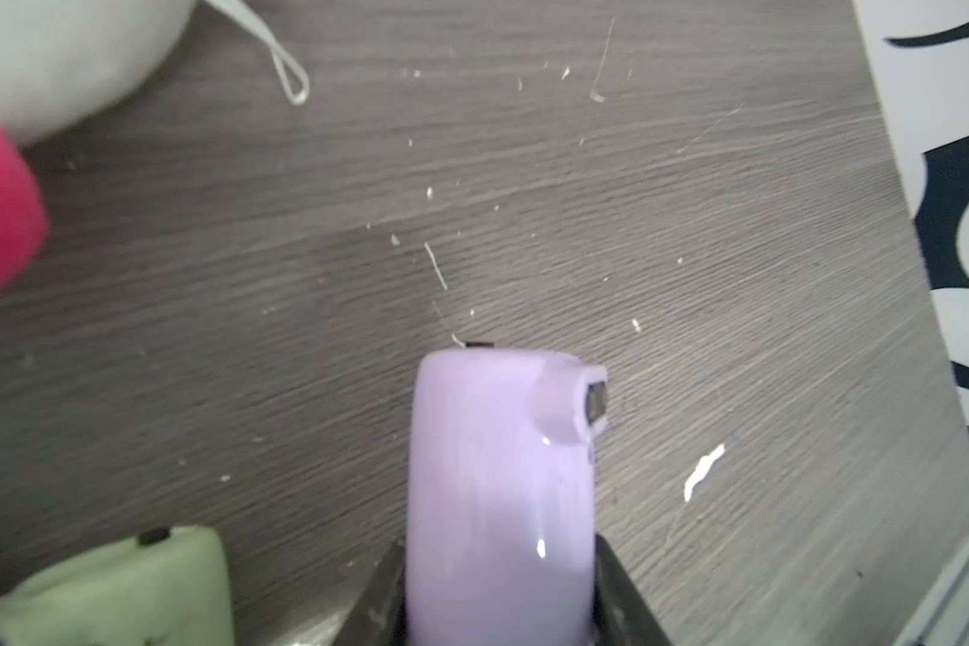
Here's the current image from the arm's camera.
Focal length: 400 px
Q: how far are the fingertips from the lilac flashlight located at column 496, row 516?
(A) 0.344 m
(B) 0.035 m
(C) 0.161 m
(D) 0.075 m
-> B
